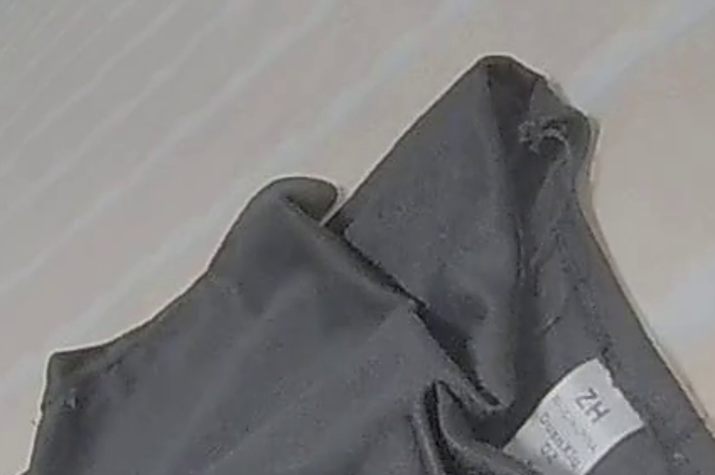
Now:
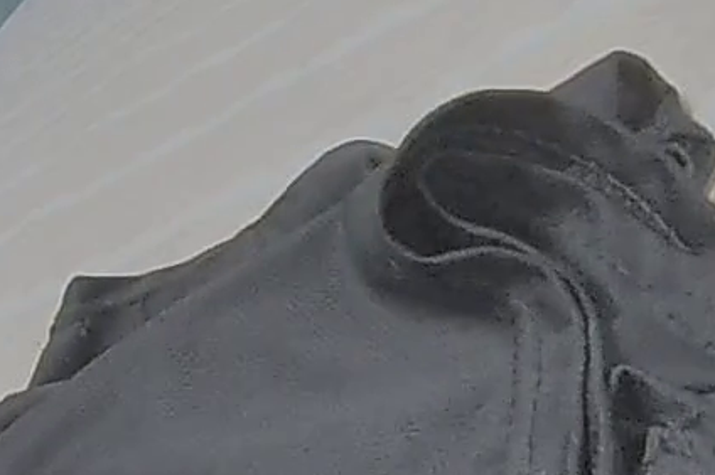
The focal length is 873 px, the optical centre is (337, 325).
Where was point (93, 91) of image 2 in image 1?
[11, 165]
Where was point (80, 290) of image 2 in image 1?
[59, 366]
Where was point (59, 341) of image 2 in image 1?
[51, 416]
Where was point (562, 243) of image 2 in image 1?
[475, 233]
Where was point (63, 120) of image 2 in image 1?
out of view
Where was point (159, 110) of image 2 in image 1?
[81, 173]
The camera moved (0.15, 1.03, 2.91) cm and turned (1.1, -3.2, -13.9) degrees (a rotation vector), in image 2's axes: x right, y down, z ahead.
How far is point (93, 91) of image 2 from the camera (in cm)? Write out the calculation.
In image 1: (11, 165)
Lens distortion: too large to triangulate
Depth ≈ 58.0 cm
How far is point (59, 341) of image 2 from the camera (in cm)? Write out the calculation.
In image 1: (51, 416)
Lens distortion: too large to triangulate
Depth ≈ 27.2 cm
